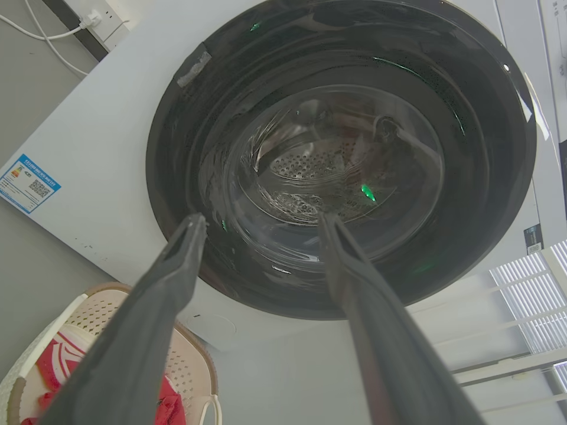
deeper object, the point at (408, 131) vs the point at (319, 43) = The point at (408, 131)
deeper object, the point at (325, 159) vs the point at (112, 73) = The point at (325, 159)
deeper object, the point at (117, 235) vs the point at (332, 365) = The point at (332, 365)
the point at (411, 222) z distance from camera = 45 centimetres
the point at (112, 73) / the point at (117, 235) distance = 28 centimetres
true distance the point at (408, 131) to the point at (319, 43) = 17 centimetres
